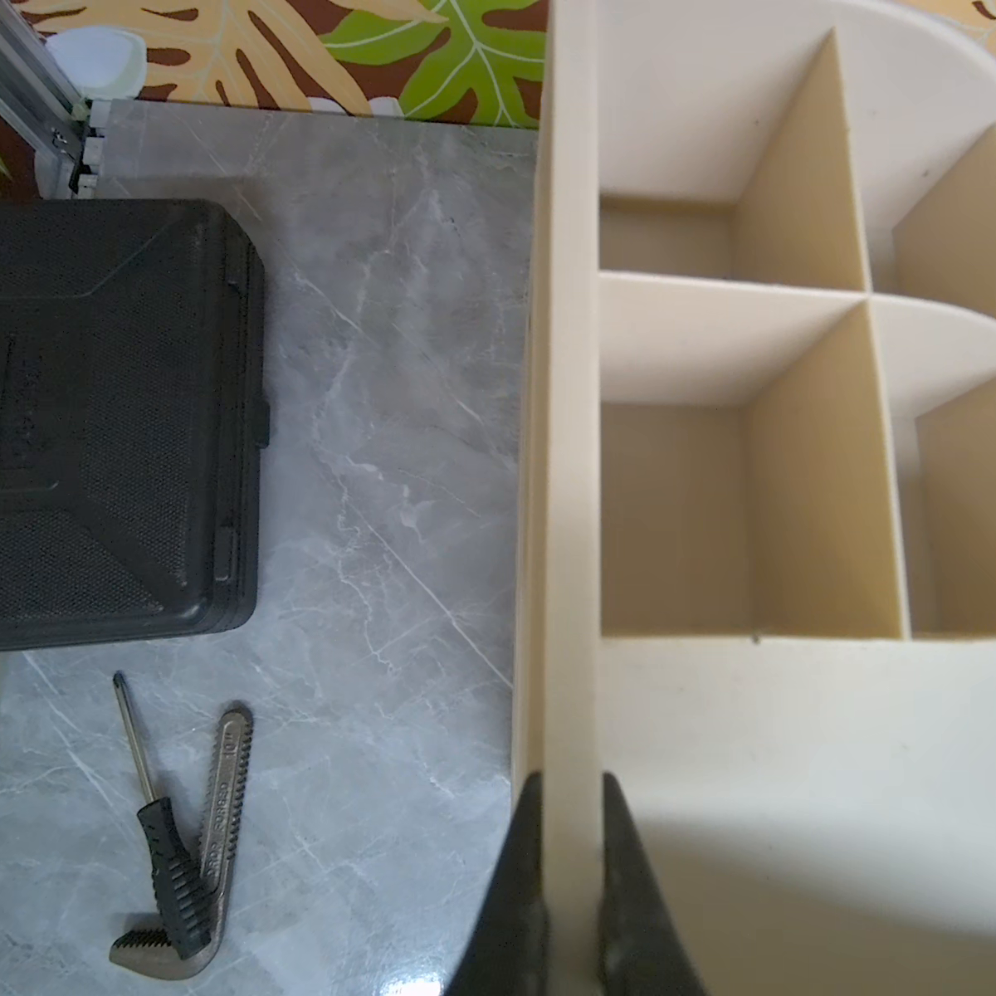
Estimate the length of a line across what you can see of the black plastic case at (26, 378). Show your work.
Real span ≈ 22.6 cm
Opposite edges: (22, 204), (33, 647)
Apparent span = sqrt((33 - 22)^2 + (647 - 204)^2) = 443 px
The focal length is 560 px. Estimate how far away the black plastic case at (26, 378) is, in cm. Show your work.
Distance = focal length * real span / apparent span = 560 * 22.6 / 443 = 28.6 cm
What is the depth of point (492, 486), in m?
0.368
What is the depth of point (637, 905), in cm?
6.6
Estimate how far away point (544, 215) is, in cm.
10.8
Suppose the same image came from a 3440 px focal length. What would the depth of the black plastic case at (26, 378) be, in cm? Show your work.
Distance = focal length * real span / apparent span = 3440 * 22.6 / 443 = 175.5 cm
